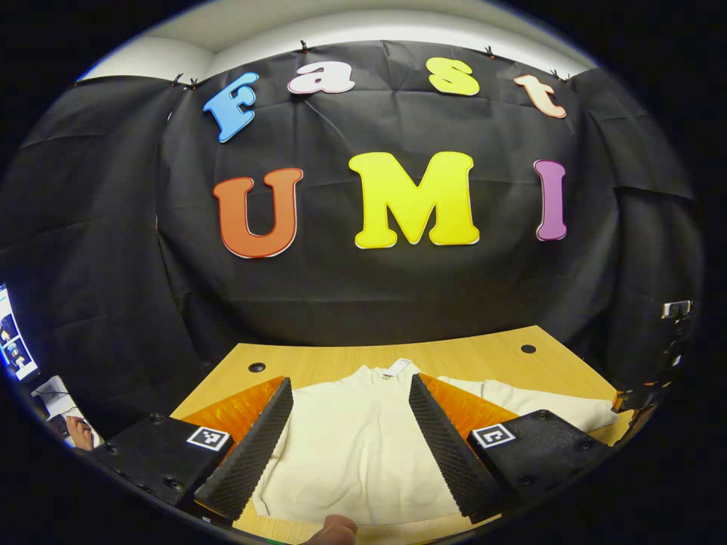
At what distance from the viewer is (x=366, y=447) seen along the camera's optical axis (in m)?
0.31

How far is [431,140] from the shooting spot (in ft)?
1.87

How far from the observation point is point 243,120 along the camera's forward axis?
592mm

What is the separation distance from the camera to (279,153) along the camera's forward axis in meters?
0.62

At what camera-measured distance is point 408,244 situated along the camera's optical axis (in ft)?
2.10

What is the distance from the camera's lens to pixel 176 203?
0.63 meters

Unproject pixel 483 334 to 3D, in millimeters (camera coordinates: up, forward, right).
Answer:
(-232, 711, 401)

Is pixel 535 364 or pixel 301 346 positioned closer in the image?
pixel 535 364

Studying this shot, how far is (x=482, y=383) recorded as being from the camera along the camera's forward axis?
1.540 feet

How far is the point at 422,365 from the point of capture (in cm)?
58.0

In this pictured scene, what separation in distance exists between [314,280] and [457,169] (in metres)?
0.54

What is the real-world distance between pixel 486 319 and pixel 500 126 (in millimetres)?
717

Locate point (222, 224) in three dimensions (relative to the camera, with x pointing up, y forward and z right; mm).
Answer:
(179, 669, -451)

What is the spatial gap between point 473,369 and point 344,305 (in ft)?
1.38

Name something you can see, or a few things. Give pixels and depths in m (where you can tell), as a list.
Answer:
- lit screen (9, 333)
- cream long-sleeved garment (357, 446): 0.314 m
- wooden table (478, 356): 0.609 m

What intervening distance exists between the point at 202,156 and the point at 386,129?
2.062 feet
